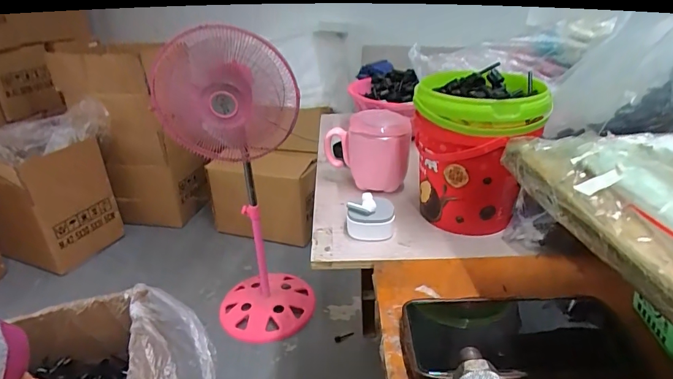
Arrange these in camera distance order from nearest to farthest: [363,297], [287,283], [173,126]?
[173,126] < [363,297] < [287,283]

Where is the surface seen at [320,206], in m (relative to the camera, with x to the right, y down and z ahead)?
(-0.021, 0.022, 0.558)

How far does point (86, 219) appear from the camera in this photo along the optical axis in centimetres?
167.0

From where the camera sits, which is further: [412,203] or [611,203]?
[412,203]

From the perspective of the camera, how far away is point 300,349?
123.2 centimetres

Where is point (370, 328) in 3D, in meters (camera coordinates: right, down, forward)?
(0.101, 0.413, 1.257)

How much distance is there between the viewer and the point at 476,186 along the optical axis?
1.435 ft

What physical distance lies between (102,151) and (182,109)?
91.7 centimetres

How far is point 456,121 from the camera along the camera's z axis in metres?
0.402

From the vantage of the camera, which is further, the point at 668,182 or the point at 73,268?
the point at 73,268

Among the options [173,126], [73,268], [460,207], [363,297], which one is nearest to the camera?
[460,207]

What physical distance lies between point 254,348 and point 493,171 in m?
1.022

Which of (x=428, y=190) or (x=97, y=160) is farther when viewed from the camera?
(x=97, y=160)

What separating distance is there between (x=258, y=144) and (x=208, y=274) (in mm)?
721

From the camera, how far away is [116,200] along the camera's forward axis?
5.797 feet

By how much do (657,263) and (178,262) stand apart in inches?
69.83

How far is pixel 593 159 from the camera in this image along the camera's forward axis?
0.278m

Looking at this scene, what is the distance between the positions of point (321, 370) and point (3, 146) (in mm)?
1552

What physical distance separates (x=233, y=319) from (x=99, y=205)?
2.604 ft

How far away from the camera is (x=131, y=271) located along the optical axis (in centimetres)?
165.9

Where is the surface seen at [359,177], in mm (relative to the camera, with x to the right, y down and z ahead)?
(37, -19, 675)

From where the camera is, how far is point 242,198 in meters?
1.467

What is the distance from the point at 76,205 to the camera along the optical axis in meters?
1.659
